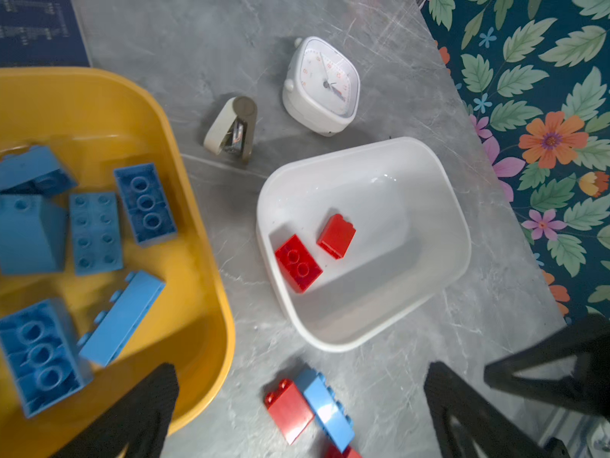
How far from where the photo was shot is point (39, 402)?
17.4 centimetres

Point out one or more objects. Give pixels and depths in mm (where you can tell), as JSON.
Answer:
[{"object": "white tub", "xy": [447, 190], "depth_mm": 310}, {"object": "yellow tub", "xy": [203, 254]}]

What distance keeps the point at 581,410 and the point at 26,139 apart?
0.45 m

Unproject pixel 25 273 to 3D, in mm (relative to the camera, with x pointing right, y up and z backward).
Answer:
(-205, -31, -190)

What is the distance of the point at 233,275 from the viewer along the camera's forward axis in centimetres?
25.5

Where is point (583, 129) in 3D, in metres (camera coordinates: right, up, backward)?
(0.444, 0.148, -0.400)

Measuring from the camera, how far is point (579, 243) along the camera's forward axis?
1.453 feet

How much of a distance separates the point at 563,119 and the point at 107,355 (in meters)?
0.66

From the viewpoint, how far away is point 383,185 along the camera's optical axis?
1.158 ft

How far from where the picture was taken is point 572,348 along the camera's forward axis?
15.6 centimetres

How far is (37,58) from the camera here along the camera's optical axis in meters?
0.23

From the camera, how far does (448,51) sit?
51.4cm

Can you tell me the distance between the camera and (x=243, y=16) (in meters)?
0.33

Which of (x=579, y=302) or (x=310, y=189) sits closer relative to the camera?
(x=310, y=189)

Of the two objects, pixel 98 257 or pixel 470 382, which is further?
pixel 470 382

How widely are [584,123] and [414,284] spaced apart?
389 mm

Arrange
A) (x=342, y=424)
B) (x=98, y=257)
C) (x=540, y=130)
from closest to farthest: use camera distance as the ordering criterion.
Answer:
(x=98, y=257), (x=342, y=424), (x=540, y=130)

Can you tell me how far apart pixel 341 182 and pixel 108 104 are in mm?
237
